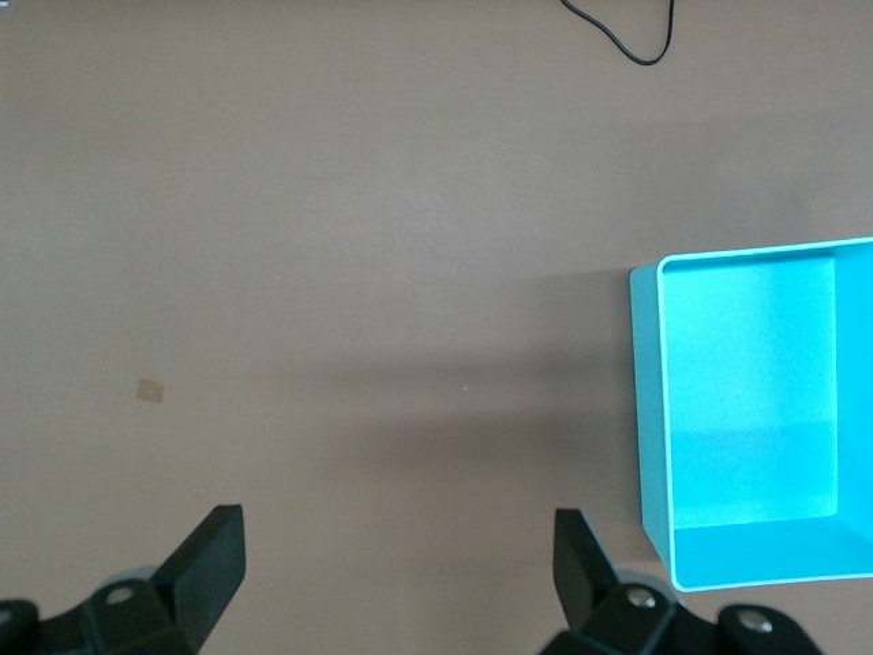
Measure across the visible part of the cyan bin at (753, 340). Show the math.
Real size ≈ 33.3 cm
Opposite edges: (750, 250), (768, 583)
Size in the image = √((768 − 750)² + (583 − 250)²) = 333 px
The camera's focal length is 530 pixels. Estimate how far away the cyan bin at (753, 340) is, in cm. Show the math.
Depth = focal length × real size / size in the image = 530 × 33.3 / 333 = 53.0 cm
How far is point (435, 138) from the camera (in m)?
0.558
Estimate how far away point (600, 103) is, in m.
0.553
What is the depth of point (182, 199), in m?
0.565
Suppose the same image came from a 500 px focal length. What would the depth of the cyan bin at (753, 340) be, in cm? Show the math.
Depth = focal length × real size / size in the image = 500 × 33.3 / 333 = 50.0 cm
